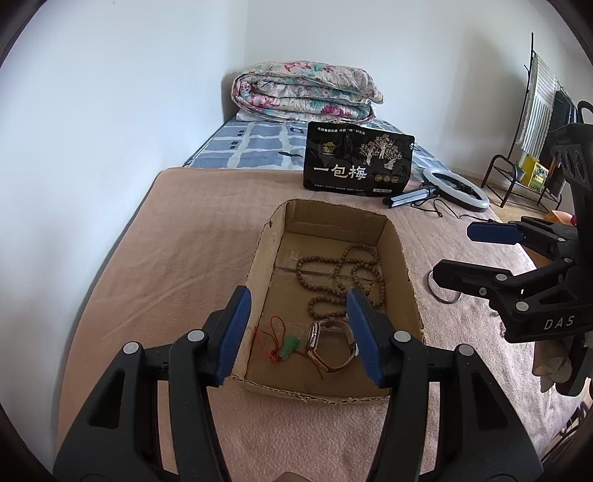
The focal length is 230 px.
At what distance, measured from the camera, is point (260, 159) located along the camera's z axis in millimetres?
618

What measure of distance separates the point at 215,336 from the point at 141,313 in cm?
23.0

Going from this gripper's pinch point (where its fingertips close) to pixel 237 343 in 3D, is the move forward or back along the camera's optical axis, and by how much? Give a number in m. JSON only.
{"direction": "back", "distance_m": 0.042}

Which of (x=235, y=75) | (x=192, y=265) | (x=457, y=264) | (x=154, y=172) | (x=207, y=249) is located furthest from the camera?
(x=235, y=75)

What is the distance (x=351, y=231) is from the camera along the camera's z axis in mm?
351

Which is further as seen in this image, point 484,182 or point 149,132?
point 484,182

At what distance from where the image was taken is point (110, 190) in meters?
0.295

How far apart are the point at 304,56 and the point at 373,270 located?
4.792 feet

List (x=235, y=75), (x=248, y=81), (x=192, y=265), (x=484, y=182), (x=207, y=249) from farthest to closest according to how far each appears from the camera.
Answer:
1. (x=484, y=182)
2. (x=235, y=75)
3. (x=248, y=81)
4. (x=207, y=249)
5. (x=192, y=265)

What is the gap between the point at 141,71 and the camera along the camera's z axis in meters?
0.291

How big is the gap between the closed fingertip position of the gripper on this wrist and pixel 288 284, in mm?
162

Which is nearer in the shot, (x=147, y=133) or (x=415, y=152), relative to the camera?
(x=147, y=133)

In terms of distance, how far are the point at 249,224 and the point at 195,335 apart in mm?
313

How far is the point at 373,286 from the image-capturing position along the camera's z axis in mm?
294

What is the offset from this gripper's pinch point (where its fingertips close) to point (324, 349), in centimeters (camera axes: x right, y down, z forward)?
(2.9, 8.8, 8.9)

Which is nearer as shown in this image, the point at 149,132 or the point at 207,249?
the point at 207,249

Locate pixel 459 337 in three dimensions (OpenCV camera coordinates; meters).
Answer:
(0.224, 0.143, 0.232)

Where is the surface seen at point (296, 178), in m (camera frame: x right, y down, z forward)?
(-0.002, -0.128, 0.516)

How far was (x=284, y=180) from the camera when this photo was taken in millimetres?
506

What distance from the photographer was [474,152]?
1558mm

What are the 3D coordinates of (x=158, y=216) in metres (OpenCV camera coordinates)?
(-0.258, -0.033, 0.370)

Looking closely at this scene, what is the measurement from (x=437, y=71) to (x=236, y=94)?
58.43 inches

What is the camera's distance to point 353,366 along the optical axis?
0.208m

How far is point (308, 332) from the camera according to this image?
0.783 feet

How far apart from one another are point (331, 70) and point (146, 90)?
83.9 centimetres

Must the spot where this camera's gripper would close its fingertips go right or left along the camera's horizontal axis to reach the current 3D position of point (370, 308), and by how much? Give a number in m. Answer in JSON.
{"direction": "right", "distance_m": 0.033}

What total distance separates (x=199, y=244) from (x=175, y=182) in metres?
0.213
